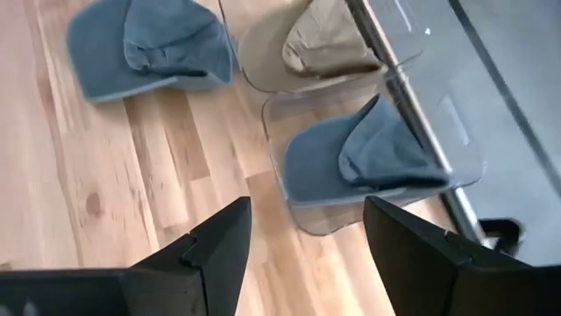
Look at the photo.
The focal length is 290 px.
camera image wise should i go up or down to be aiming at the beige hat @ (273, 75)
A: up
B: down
A
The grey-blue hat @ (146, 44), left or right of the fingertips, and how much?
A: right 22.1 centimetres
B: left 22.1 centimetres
B
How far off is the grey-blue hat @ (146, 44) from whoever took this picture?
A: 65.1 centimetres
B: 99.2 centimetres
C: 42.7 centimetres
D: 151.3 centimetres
C
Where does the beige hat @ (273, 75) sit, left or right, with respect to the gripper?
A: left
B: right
A
